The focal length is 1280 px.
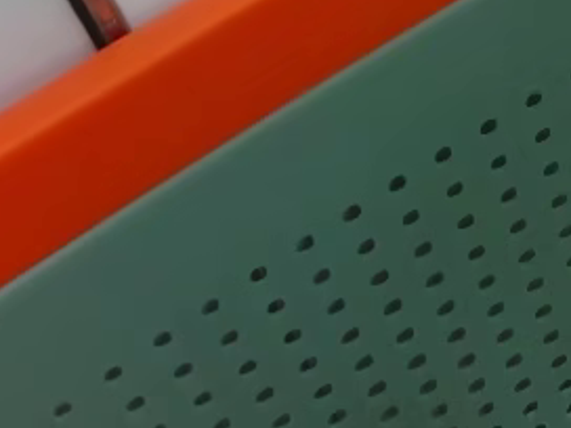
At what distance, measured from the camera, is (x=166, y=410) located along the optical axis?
23.4cm

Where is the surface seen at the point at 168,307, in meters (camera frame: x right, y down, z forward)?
(-0.020, 0.016, 0.220)

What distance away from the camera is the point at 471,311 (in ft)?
0.857

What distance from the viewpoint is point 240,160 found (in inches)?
8.20

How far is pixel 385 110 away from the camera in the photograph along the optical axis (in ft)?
0.707

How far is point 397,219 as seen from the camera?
0.768ft

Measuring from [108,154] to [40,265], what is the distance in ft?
0.069

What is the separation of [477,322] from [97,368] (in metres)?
0.084

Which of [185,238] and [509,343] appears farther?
[509,343]

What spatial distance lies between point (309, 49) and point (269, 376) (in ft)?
0.233

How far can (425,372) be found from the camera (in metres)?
0.267

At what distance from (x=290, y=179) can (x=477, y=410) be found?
9.5cm

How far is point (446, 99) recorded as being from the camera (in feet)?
0.724

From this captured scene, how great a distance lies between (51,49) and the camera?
195mm

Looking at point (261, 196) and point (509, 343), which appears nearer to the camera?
point (261, 196)

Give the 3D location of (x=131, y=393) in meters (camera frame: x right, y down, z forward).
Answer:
(-0.027, 0.031, 0.228)

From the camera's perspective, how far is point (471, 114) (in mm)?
225

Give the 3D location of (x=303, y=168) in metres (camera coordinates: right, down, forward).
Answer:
(0.003, -0.008, 0.216)

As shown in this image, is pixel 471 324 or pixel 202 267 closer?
pixel 202 267

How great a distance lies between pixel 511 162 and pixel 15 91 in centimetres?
9.3

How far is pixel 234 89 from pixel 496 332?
0.098m
